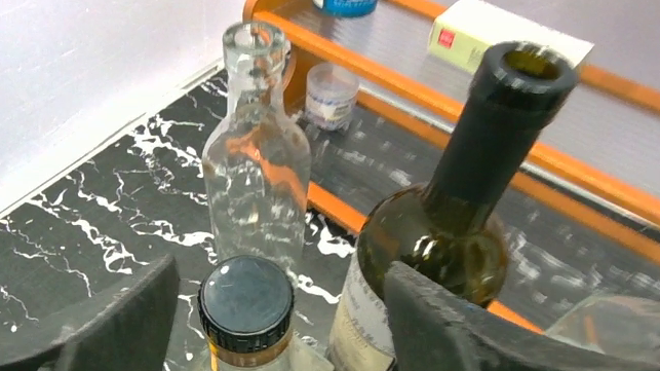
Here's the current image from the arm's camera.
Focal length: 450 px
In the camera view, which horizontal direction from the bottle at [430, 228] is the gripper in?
Left.
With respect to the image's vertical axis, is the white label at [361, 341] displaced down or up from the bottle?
Down.
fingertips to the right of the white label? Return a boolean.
False
